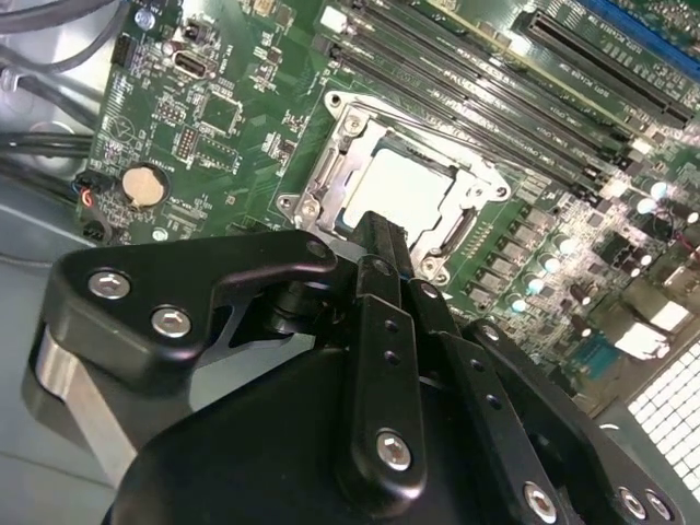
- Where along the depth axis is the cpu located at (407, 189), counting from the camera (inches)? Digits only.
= 8.4
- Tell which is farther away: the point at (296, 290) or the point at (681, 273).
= point at (681, 273)
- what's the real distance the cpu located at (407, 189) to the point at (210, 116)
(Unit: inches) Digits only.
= 4.0
